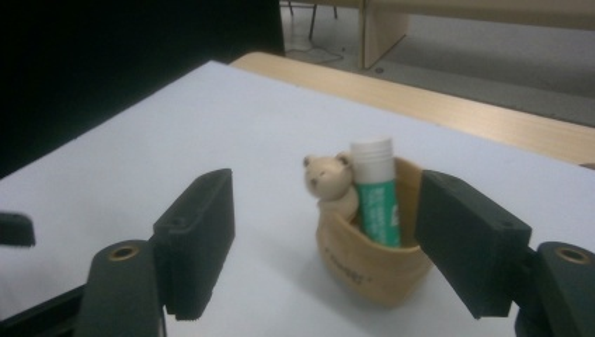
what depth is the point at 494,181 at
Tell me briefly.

That's 275 mm.

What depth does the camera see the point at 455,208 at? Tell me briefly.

Estimated at 80 mm.

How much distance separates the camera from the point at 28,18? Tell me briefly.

Maybe 607 mm.

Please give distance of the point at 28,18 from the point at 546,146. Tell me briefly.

Around 895 mm.

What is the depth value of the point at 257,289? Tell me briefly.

230 mm or so.

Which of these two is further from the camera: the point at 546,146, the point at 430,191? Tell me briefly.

I'd go with the point at 546,146.

